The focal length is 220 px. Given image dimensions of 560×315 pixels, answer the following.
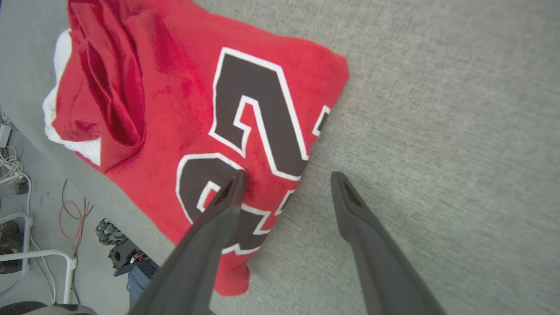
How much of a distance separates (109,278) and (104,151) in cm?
109.3

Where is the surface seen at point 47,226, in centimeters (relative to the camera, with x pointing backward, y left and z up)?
(-107.4, 121.2, -36.8)

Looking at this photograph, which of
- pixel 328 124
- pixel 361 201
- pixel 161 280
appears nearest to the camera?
pixel 161 280

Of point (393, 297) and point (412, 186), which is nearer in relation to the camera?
point (393, 297)

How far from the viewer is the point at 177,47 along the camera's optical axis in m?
0.129

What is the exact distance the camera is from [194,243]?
0.220ft

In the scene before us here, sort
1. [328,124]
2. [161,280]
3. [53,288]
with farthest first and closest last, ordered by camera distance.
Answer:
1. [53,288]
2. [328,124]
3. [161,280]

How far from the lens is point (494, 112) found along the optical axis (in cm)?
9.1

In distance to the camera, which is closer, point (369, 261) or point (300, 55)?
point (369, 261)

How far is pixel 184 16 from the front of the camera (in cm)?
13.2

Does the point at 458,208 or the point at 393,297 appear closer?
the point at 393,297

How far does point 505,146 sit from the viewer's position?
0.090 m

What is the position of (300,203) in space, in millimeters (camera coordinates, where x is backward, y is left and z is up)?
(-129, -13, -28)

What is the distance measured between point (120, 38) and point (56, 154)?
0.224 metres

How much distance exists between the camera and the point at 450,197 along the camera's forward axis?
99mm

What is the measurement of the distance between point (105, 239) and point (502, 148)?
2.337ft

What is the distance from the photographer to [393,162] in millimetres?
107

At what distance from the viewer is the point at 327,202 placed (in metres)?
0.123

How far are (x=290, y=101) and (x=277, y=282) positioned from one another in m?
0.120

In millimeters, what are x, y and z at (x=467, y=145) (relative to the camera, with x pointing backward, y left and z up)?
(-95, -86, 5)

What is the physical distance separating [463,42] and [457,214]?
0.259ft

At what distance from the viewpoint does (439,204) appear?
10.1cm
